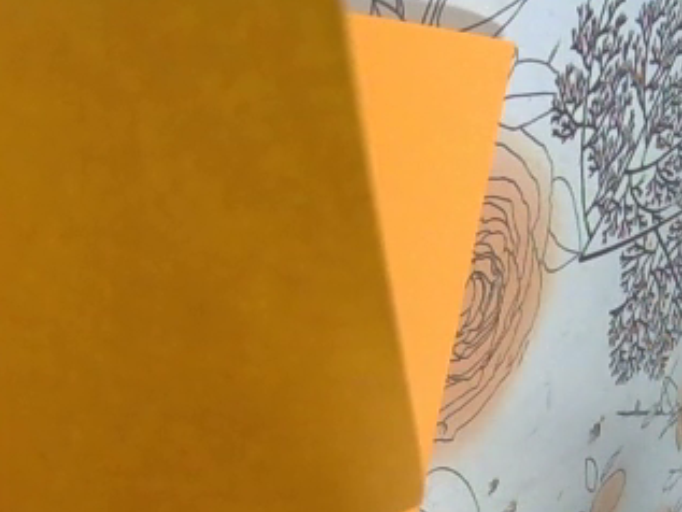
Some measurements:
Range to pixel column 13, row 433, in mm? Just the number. 61
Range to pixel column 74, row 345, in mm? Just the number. 61
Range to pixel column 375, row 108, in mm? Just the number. 84
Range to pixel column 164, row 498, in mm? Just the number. 68
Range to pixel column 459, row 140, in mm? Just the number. 96
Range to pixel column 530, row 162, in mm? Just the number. 112
